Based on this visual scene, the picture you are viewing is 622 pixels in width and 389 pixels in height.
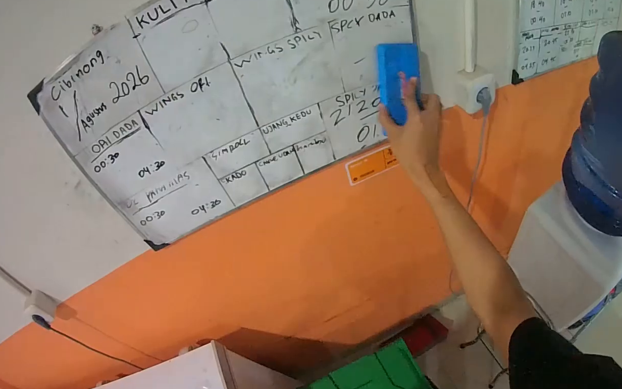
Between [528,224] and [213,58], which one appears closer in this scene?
[213,58]

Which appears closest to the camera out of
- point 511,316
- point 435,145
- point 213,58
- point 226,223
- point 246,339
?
point 511,316

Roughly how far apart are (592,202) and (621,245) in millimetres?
152

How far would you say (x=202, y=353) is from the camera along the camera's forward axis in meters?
0.743

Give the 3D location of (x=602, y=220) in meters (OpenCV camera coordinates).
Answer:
(0.591, 0.049, 0.429)

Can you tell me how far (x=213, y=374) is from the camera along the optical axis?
0.685 metres

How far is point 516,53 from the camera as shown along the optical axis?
1.752 ft

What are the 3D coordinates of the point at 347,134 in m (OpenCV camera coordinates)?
(0.065, -0.108, 0.555)

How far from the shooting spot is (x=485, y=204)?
878 millimetres

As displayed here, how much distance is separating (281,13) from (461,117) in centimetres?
46.2

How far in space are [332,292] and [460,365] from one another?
82.4 centimetres

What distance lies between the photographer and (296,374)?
127.8 centimetres

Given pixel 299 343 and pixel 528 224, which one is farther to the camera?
pixel 299 343

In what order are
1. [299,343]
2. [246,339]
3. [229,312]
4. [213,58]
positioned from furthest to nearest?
[299,343] → [246,339] → [229,312] → [213,58]

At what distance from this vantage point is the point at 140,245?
55.5 cm

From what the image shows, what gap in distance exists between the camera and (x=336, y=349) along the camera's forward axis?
1268mm

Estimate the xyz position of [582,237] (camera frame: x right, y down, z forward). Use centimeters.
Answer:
(58.3, 8.9, 48.5)

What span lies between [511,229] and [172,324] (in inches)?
50.83

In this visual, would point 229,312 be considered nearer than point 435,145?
No

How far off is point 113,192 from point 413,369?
916 mm

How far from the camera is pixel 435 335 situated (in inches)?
49.71

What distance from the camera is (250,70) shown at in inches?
16.74

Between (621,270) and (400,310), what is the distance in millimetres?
909
